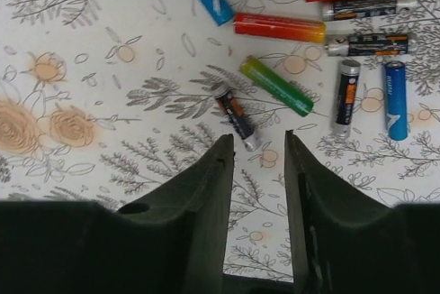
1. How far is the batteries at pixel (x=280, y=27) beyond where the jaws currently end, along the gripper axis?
4.9 cm.
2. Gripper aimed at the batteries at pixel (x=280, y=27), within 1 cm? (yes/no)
No.
